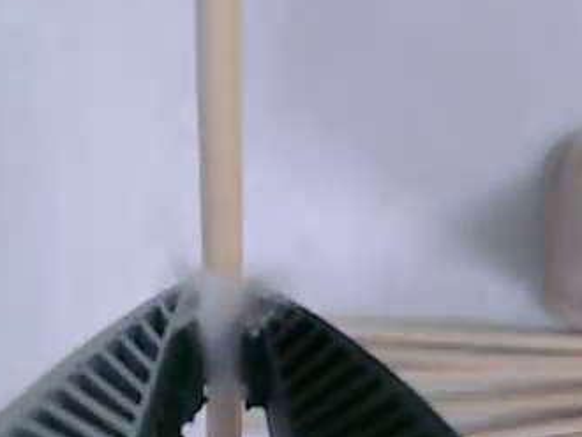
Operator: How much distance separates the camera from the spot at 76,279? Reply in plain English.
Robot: Seen from the camera, the spot at 76,279 lies at a depth of 13.0 inches.
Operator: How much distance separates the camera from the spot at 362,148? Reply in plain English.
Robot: Seen from the camera, the spot at 362,148 lies at a depth of 12.8 inches.
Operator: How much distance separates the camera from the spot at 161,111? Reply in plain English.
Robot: Seen from the camera, the spot at 161,111 lies at a depth of 13.2 inches.
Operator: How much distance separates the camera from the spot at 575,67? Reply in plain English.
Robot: Seen from the camera, the spot at 575,67 lies at a depth of 12.6 inches.
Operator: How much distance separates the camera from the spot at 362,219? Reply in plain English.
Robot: Seen from the camera, the spot at 362,219 lies at a depth of 12.7 inches.
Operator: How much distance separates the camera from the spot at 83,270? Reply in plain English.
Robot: Seen from the camera, the spot at 83,270 lies at a depth of 13.0 inches.
